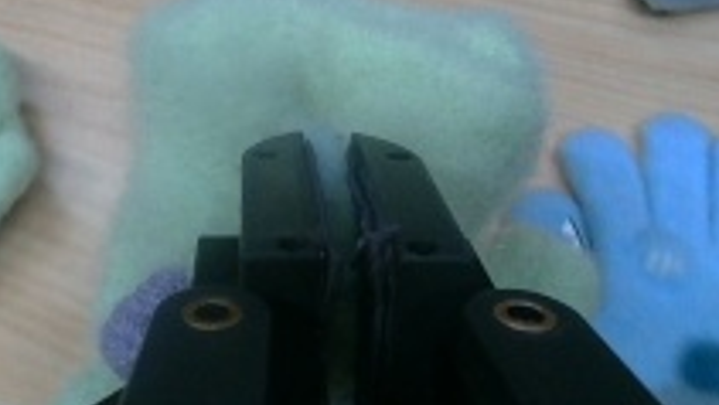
The spot at pixel [424, 260] has a depth from the camera of 75 mm.
The camera's distance to the spot at pixel [379, 362] comes out to 77 mm.
The spot at pixel [80, 73] sits 223 mm from the camera.
